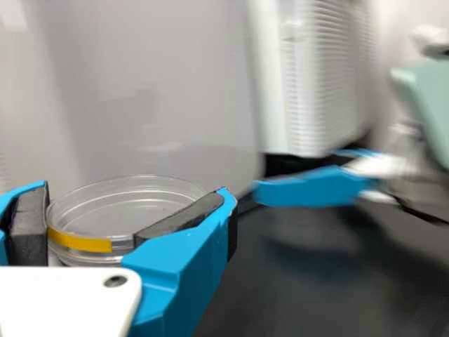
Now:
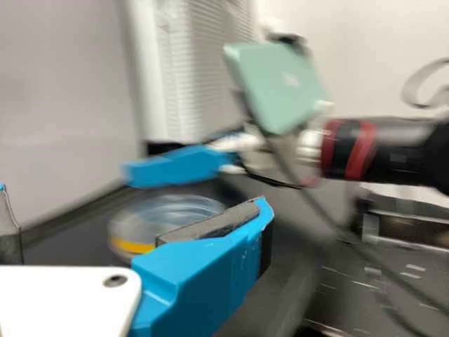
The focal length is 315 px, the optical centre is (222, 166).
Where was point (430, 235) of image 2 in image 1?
out of view
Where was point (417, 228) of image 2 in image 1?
out of view
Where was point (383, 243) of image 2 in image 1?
out of view
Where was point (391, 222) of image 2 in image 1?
out of view
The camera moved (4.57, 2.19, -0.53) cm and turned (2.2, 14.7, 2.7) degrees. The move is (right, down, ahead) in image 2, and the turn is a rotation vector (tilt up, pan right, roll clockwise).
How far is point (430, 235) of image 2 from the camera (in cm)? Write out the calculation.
Same point in image 1: out of view, so can't triangulate
Depth ≈ 50.2 cm
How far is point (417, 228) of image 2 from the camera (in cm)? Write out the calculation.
Same point in image 1: out of view, so can't triangulate
Depth ≈ 50.9 cm
